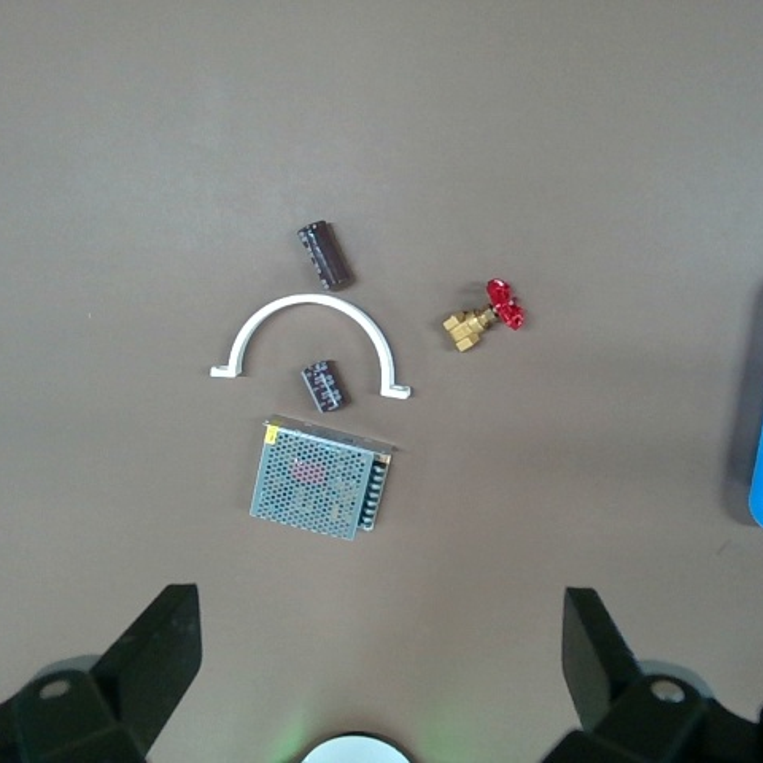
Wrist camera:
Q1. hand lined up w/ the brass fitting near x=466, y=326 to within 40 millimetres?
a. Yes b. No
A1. b. No

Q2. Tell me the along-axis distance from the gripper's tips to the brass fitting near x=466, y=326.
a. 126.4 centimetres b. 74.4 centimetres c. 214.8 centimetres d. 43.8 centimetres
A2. d. 43.8 centimetres

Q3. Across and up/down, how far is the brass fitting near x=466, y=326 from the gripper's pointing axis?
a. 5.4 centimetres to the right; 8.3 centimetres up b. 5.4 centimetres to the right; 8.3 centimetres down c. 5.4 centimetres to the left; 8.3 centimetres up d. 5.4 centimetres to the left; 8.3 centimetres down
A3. a. 5.4 centimetres to the right; 8.3 centimetres up

